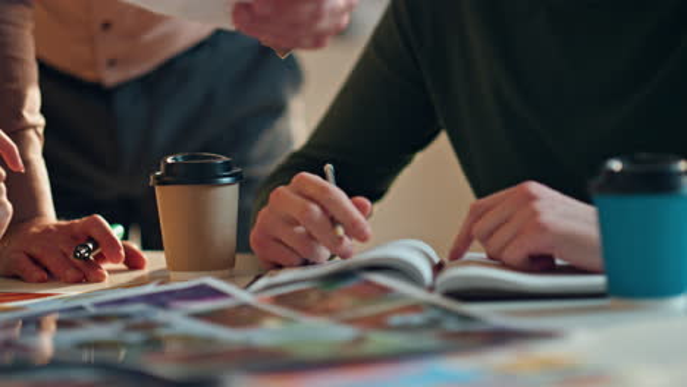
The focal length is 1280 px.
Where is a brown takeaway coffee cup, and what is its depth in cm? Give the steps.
Pixel: (198, 213)
Endpoints: (195, 153), (200, 274)
Size in the image = √((200 - 195)² + (274 - 153)²) = 121 px
Physical size ≈ 11.7 cm
Distance = focal length · physical size / size in the image = 1280 · 11.7 / 121 = 123.8 cm
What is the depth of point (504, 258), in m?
1.09
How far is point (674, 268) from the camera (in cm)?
94.2
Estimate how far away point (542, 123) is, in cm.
142.9
